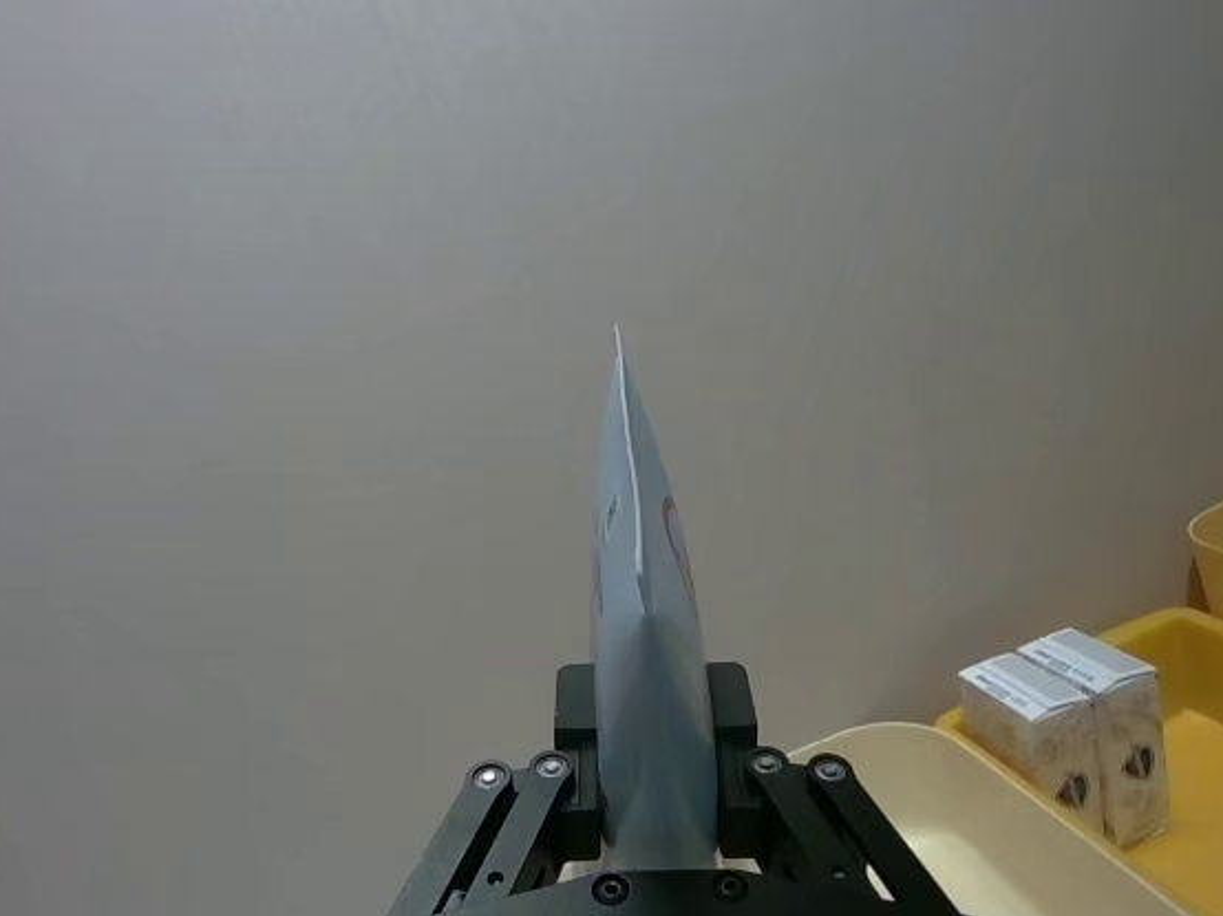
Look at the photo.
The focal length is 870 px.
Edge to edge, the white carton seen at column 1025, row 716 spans 2.0 in.
